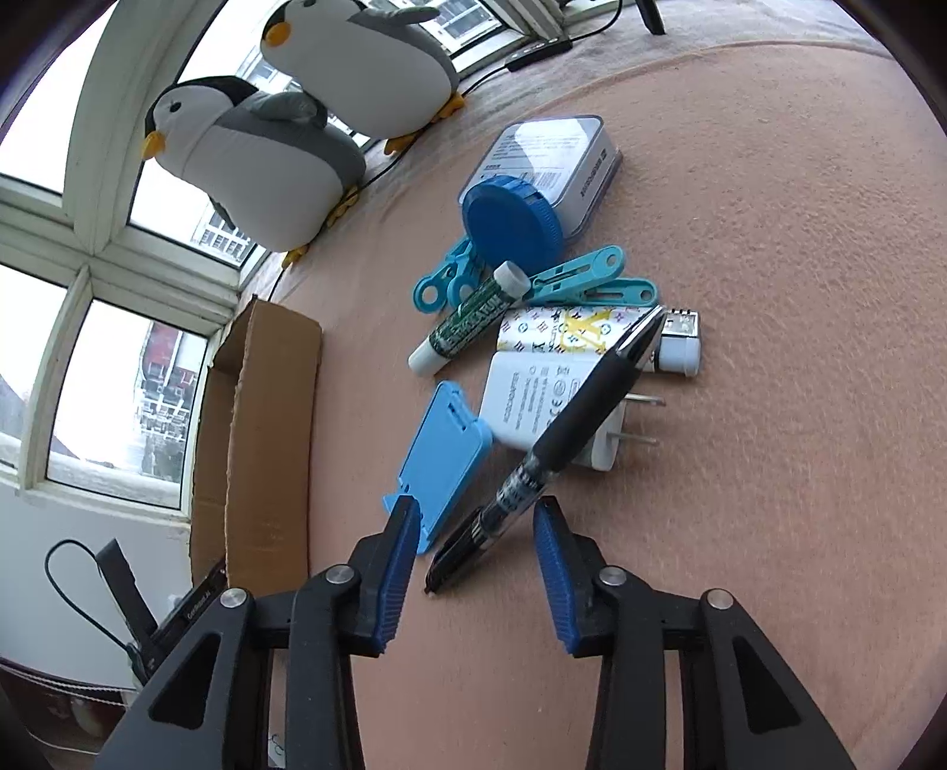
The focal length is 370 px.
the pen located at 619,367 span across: 1.1 cm
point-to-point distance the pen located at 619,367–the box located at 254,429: 21.8 cm
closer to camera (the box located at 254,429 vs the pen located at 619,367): the pen
